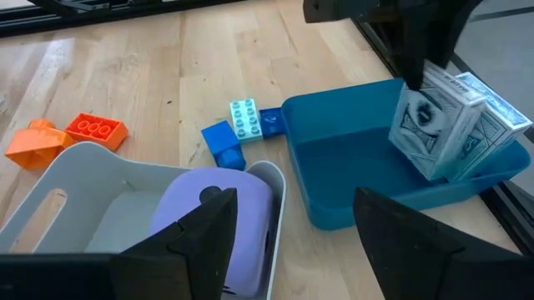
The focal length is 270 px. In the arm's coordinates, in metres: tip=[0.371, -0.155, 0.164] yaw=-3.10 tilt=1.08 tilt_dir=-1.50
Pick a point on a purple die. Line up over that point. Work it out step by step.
Purple die: at (254, 213)
Going straight down, the gripper lands at: (290, 294)
Offset right in the picture: about -0.024 m
Offset up in the picture: about 0.030 m
Picture right, in the arm's axes = (cos(yaw), sin(yaw)) = (cos(-3.10), sin(-3.10)) = (-0.999, -0.042)
Picture up, in the arm's axes = (-sin(yaw), cos(yaw)) = (0.042, -0.999)
Move = offset right * picture right + offset up * picture up = -0.024 * (-0.999, -0.042) + 0.030 * (0.042, -0.999) = (0.025, -0.029) m
Target = tip + move = (0.371, -0.155) + (0.025, -0.029) = (0.396, -0.184) m
Distance to move = sqrt(0.025^2 + (-0.029)^2) = 0.038 m
Lined up before the move (within 0.02 m)? 0.038 >= 0.02, so no
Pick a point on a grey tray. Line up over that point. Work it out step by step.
Grey tray: at (101, 196)
Going straight down, the gripper lands at: (290, 294)
Offset right in the picture: about -0.185 m
Offset up in the picture: about 0.084 m
Picture right, in the arm's axes = (cos(yaw), sin(yaw)) = (cos(-3.10), sin(-3.10)) = (-0.999, -0.042)
Picture up, in the arm's axes = (-sin(yaw), cos(yaw)) = (0.042, -0.999)
Move = offset right * picture right + offset up * picture up = -0.185 * (-0.999, -0.042) + 0.084 * (0.042, -0.999) = (0.188, -0.076) m
Target = tip + move = (0.371, -0.155) + (0.188, -0.076) = (0.559, -0.231) m
Distance to move = sqrt(0.188^2 + (-0.076)^2) = 0.203 m
Lined up before the move (within 0.02 m)? 0.203 >= 0.02, so no
